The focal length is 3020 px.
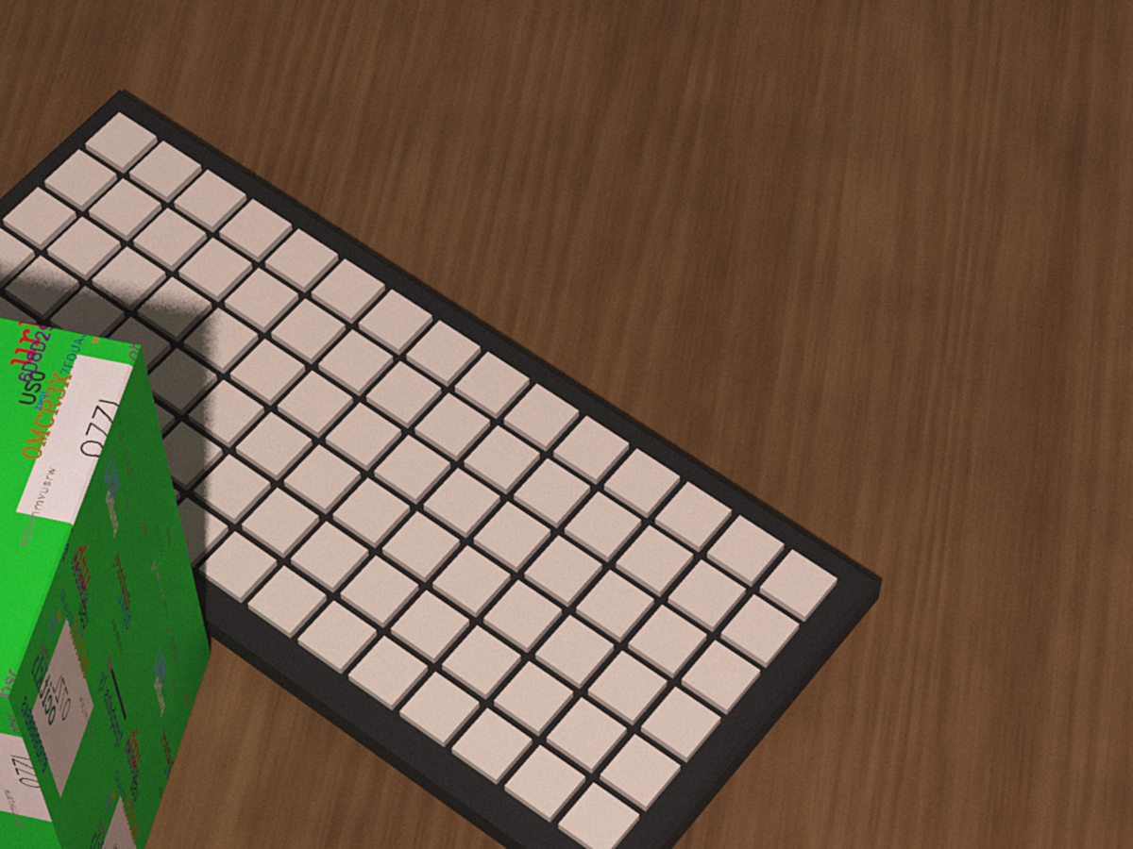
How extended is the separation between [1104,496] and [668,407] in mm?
135

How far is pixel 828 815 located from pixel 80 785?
21.6cm

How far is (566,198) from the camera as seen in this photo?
0.972 m

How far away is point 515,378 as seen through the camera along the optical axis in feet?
3.000

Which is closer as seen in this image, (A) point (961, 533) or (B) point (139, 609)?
(B) point (139, 609)

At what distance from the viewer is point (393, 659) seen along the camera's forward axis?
86.3 cm

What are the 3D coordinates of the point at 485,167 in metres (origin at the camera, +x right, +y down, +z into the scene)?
(-0.026, -0.083, 0.979)

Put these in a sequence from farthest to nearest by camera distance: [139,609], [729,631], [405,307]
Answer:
1. [405,307]
2. [729,631]
3. [139,609]

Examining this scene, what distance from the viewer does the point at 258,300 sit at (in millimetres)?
930

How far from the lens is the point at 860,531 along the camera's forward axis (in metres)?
0.904

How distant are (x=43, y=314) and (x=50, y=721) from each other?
8.92 inches

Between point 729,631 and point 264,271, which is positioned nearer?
point 729,631

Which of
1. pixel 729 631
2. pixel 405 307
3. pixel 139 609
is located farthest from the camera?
pixel 405 307

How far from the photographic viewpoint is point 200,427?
90.9 centimetres

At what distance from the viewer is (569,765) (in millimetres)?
848

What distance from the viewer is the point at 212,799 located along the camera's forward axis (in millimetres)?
858

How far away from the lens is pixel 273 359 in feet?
3.014

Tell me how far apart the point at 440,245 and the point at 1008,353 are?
0.599ft

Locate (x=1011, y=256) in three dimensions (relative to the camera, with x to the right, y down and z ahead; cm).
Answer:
(14.1, -5.4, 95.9)

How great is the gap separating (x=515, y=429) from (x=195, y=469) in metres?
0.096

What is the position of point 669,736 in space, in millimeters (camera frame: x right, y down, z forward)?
(29, 88, 849)

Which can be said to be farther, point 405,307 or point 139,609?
point 405,307

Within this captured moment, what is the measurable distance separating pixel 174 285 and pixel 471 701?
17.3 cm
